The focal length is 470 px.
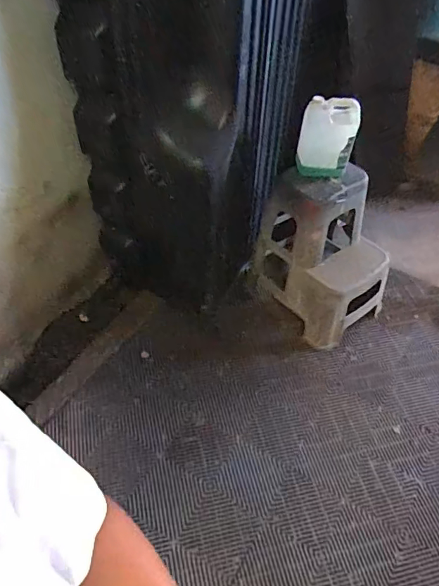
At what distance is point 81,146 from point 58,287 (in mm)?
543

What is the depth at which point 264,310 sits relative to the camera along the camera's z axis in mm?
2012

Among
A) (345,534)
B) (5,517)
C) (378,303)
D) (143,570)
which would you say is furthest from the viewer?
(378,303)

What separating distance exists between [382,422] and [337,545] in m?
0.488

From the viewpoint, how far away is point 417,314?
7.014ft

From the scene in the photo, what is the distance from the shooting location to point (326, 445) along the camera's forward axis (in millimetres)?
1700

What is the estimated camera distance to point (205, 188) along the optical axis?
176.2 cm

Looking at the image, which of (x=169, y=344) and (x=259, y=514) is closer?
(x=259, y=514)

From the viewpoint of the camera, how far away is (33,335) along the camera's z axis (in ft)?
5.810

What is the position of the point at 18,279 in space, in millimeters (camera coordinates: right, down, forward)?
(-702, -46, 1642)

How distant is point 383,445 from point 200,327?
845 millimetres

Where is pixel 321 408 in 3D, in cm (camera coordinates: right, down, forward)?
(39.1, 44.0, 179.5)

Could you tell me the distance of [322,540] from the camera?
4.846 feet

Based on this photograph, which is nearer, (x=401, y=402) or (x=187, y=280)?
(x=401, y=402)

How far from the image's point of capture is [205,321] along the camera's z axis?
6.570 ft

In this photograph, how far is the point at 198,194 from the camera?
5.910 feet

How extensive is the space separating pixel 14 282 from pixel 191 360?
2.408 feet

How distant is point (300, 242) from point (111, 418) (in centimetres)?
97.7

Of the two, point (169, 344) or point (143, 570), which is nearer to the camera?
point (143, 570)

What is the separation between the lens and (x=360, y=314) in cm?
197.6

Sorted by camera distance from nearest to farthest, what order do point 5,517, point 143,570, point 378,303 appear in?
1. point 5,517
2. point 143,570
3. point 378,303

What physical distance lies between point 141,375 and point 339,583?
3.228 feet

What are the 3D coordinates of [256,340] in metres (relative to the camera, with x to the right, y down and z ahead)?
(0.154, 0.198, 1.961)
